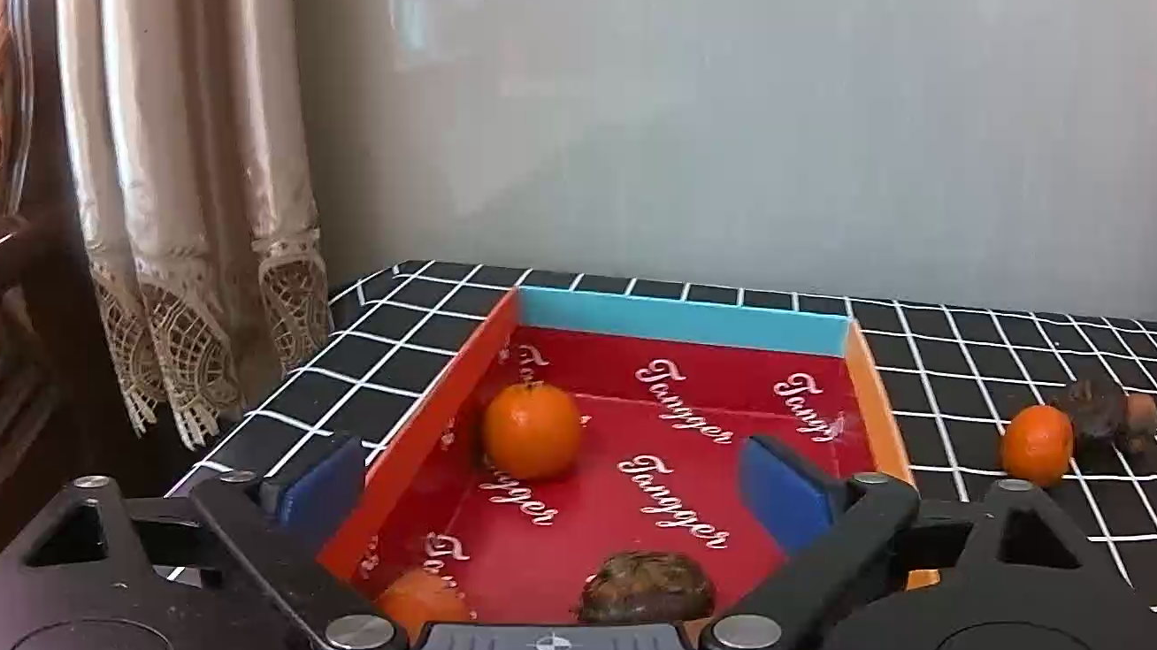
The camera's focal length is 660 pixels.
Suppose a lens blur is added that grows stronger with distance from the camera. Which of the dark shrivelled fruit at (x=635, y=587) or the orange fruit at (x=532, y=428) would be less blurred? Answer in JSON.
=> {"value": "the dark shrivelled fruit"}
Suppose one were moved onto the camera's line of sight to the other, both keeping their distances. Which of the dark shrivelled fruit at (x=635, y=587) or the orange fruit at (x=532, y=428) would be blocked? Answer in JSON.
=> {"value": "the orange fruit"}
